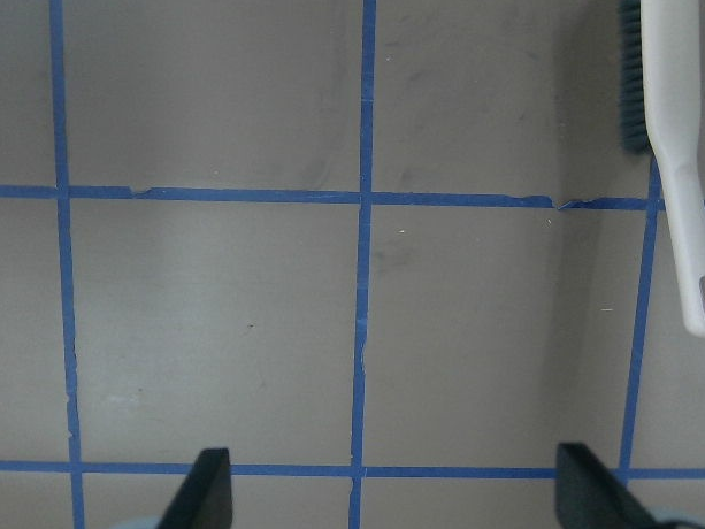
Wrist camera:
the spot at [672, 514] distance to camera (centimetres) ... 48.2
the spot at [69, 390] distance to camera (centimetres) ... 45.8
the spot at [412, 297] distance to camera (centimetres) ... 44.9
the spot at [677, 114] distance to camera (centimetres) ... 37.4
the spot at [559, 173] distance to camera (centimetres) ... 43.4
